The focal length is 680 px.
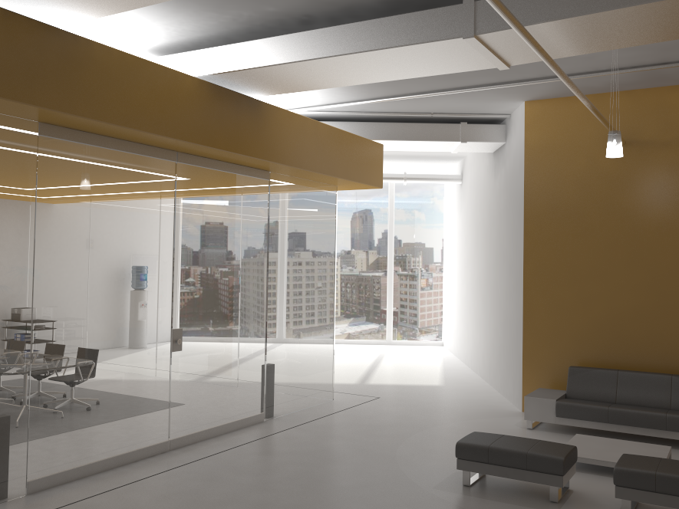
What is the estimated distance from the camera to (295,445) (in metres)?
7.76

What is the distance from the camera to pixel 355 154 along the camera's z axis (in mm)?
9967

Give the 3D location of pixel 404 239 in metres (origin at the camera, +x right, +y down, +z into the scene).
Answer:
(1.72, -0.40, 17.91)

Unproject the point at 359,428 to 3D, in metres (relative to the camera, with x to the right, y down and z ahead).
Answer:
(0.25, 2.20, 8.65)

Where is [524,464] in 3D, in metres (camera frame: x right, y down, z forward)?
(1.65, 1.88, 6.09)

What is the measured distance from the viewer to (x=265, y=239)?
29.3 ft

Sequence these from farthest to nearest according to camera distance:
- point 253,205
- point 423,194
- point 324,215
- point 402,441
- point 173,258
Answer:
1. point 423,194
2. point 324,215
3. point 253,205
4. point 402,441
5. point 173,258

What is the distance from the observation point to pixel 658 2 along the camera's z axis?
500cm

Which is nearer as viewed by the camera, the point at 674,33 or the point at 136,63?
the point at 674,33

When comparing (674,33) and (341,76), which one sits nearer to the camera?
(674,33)

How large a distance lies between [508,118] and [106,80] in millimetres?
6829

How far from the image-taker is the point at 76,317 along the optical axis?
6426 mm

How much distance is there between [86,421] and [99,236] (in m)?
1.78

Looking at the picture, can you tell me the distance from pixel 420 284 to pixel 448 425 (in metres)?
9.15

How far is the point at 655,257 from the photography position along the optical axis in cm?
893

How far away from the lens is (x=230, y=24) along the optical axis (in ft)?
22.7

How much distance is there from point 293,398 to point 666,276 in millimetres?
5247

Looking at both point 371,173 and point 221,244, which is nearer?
point 221,244

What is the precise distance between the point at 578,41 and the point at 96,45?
420cm

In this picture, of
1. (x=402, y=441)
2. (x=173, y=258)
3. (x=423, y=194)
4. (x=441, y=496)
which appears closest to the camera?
(x=441, y=496)

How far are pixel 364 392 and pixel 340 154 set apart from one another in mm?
3991

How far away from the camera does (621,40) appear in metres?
5.81

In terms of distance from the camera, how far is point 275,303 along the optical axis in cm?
913
